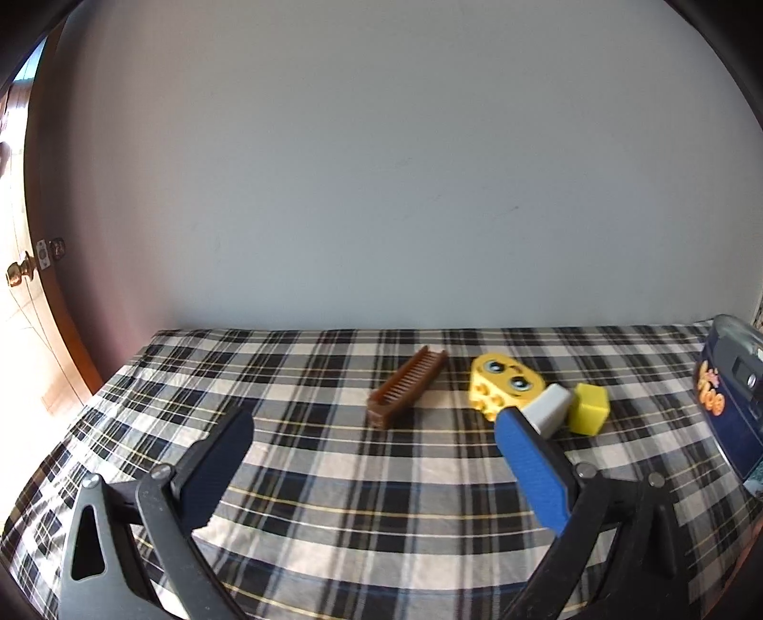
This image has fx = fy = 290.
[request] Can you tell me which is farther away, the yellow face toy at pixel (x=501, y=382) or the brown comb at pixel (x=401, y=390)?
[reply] brown comb
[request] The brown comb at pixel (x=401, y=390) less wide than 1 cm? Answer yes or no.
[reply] No
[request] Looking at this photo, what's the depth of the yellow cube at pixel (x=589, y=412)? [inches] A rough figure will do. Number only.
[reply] 6
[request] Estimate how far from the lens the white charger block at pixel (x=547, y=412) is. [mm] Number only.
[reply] 155
